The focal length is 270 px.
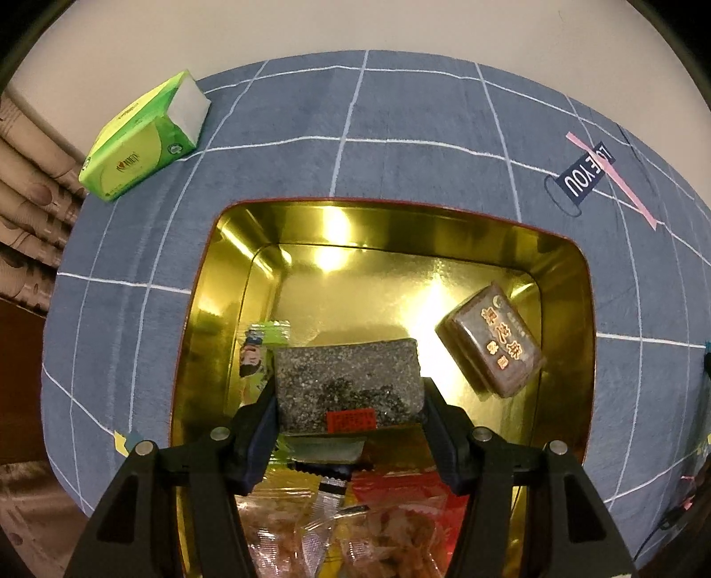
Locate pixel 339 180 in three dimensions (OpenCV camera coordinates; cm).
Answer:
(-0.7, -8.2, 16.6)

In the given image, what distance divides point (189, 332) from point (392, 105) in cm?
22.0

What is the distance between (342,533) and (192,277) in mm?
170

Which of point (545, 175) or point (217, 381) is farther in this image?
point (545, 175)

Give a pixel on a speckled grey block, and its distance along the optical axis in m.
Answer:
(347,382), 0.100 m

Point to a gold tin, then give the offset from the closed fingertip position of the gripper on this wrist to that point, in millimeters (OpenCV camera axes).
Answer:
[200,311], offset (-66, -33, -21)

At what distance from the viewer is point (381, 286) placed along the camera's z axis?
145mm

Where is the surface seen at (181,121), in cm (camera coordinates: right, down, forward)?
(-14.9, -16.4, 16.6)

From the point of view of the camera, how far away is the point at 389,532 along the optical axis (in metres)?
0.07

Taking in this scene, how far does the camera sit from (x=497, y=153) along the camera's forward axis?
6.31 inches

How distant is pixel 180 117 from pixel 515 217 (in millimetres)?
281

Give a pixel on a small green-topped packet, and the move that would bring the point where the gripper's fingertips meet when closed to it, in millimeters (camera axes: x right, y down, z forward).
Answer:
(260, 347), offset (-45, -14, 1)

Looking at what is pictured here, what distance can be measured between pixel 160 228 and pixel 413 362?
0.21m

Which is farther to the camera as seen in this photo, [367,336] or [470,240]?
[367,336]

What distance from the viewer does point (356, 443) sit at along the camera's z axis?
0.389ft

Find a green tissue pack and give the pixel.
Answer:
(141,138)

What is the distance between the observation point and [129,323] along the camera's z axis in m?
0.16

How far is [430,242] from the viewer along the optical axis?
129mm

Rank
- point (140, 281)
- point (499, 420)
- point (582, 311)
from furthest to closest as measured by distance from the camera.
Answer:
point (140, 281)
point (499, 420)
point (582, 311)

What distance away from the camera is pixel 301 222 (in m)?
0.13

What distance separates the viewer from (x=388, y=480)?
0.10 m

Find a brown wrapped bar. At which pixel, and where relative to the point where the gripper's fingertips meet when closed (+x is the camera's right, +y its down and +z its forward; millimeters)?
(491, 339), offset (64, -20, -19)
